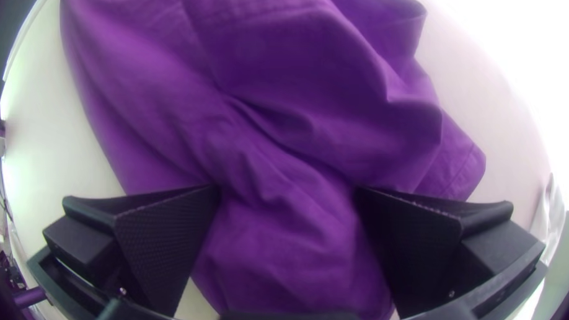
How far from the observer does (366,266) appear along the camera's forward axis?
0.087 meters

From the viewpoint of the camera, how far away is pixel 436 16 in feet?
0.369

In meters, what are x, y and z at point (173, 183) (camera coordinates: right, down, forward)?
(-0.057, 0.013, 0.099)

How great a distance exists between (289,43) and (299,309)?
4.79 inches

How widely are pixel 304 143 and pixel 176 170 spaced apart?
66 millimetres

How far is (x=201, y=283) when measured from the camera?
9.4 centimetres

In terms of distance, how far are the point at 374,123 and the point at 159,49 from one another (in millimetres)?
122

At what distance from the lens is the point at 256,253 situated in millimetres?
88

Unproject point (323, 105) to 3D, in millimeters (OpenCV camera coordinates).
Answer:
(17, -24, 91)

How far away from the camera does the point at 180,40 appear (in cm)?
9.2

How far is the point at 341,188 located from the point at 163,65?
111 mm

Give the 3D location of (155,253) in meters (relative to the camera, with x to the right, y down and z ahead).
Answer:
(-0.043, 0.032, 0.057)

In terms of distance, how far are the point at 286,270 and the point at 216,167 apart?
0.182ft

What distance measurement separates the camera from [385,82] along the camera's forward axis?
8.1 centimetres

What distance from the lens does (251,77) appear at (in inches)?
3.57

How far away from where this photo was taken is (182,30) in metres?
0.091

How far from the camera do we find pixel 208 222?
9.3 cm

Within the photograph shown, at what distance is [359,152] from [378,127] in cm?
1.5
